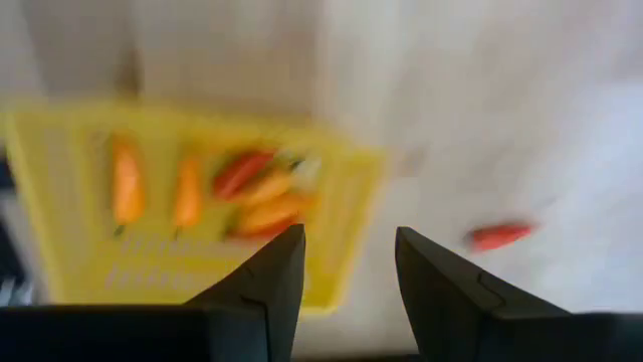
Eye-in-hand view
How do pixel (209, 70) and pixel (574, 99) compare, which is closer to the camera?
Pixel (209, 70)
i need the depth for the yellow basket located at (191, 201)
Approximately 0.19m
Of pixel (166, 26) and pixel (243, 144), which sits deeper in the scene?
Pixel (243, 144)
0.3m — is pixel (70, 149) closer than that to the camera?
Yes
